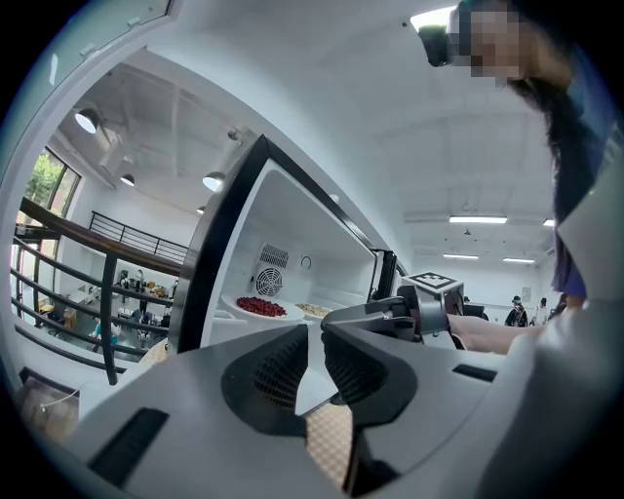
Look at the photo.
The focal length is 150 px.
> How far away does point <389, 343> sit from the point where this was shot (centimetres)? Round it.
7cm
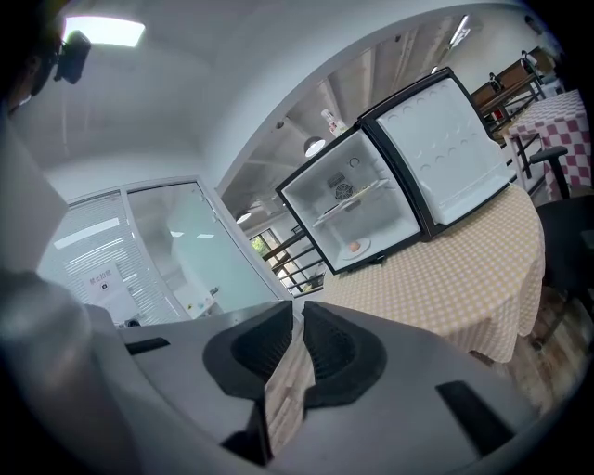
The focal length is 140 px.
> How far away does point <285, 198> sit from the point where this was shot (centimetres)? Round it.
58cm
